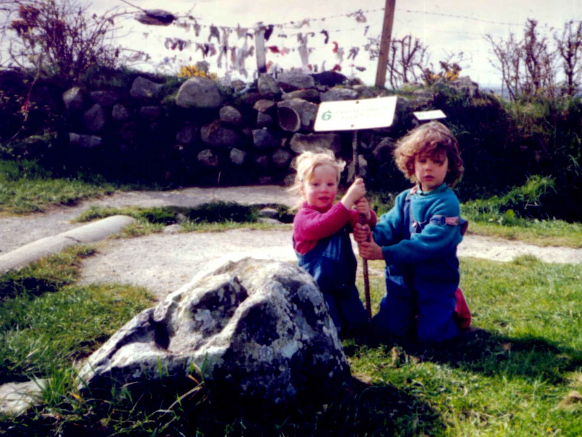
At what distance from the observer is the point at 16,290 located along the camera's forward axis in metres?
3.70

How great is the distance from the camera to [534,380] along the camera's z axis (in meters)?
2.52

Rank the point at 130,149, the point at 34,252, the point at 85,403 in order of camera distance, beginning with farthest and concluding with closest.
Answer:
the point at 130,149, the point at 34,252, the point at 85,403

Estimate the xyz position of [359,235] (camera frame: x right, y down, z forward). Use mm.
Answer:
(398, 100, 2945)

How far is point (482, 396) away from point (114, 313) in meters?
2.26

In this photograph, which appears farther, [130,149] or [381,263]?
[130,149]

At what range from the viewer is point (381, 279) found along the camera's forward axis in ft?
14.4

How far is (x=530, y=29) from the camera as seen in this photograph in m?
9.66

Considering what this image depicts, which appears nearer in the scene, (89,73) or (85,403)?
(85,403)

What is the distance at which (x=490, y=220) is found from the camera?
273 inches

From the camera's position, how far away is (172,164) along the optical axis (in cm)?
907

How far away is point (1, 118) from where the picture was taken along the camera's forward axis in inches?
366

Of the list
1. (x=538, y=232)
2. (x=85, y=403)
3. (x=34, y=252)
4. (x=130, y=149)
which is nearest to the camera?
(x=85, y=403)

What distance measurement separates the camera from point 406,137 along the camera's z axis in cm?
326

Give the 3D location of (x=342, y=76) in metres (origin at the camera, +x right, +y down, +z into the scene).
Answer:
(1.01, -2.80, 10.01)

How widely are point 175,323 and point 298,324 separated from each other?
571 mm

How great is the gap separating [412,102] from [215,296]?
7.46 meters

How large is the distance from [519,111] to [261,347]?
7962 millimetres

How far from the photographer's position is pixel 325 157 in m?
3.01

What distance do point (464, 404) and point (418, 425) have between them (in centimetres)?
30

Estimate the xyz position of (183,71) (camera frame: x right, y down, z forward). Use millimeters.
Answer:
(-2358, -3217, 11122)

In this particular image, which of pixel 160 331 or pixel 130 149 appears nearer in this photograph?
pixel 160 331

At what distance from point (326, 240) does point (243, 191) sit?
5493 mm
